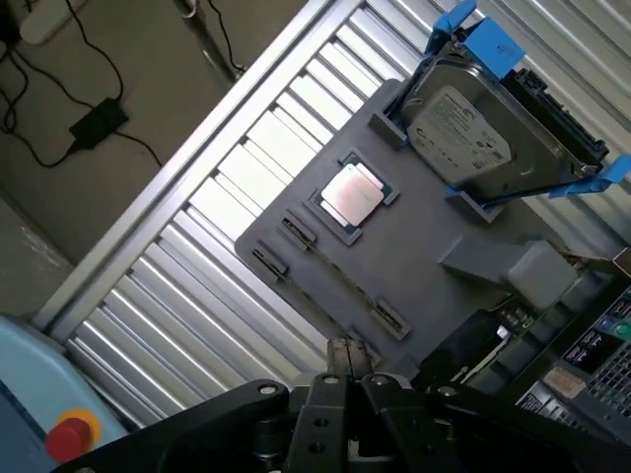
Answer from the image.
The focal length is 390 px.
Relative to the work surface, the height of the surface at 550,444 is twenty-seven centimetres.
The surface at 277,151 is zero centimetres above the work surface.
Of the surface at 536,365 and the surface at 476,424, the surface at 536,365 is lower.
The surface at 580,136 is sixteen centimetres above the work surface.
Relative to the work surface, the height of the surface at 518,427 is twenty-seven centimetres.
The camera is thirty-five centimetres above the work surface.
